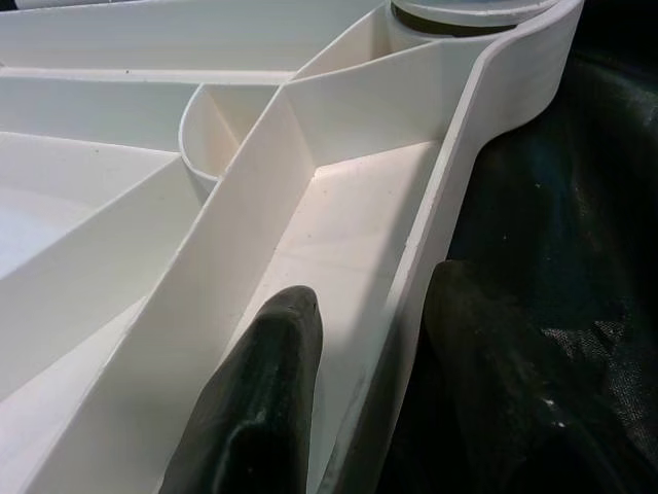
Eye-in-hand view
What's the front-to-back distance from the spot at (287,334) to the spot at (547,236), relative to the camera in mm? 48 millimetres.
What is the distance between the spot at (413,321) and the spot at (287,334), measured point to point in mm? 32 millimetres.
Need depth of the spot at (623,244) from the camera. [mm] 110 millimetres.
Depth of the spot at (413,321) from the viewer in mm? 91 millimetres.
